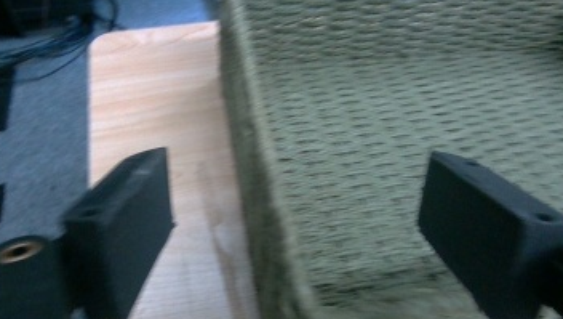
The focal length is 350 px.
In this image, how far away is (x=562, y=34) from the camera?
396 mm

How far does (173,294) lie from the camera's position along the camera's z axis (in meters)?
0.20

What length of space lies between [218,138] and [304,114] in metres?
0.08

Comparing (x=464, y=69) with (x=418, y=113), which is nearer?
(x=418, y=113)

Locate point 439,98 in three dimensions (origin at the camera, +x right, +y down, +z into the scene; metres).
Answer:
(0.148, -0.058, 0.335)

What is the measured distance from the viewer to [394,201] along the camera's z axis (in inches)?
10.17

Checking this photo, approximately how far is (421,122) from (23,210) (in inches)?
38.11

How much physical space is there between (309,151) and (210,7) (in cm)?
145.0

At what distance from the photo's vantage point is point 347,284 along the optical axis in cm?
21.7

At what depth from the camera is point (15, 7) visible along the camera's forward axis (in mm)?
1075

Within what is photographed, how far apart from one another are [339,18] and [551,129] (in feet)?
0.70

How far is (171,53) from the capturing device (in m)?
0.34

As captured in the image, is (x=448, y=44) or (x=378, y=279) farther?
(x=448, y=44)

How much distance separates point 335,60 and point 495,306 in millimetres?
304

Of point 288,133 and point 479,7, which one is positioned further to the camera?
point 479,7

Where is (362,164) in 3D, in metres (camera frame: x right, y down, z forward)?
(0.063, 0.004, 0.278)

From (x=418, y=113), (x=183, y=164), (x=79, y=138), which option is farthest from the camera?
(x=79, y=138)

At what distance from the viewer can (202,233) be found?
0.754ft

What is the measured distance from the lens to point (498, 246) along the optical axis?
0.07 metres

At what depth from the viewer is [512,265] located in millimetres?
70

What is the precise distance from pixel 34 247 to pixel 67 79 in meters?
1.31

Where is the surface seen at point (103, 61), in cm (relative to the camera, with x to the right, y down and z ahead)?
(-17.2, -9.4, 32.5)

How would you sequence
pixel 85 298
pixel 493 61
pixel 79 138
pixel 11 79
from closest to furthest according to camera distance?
pixel 85 298, pixel 493 61, pixel 79 138, pixel 11 79
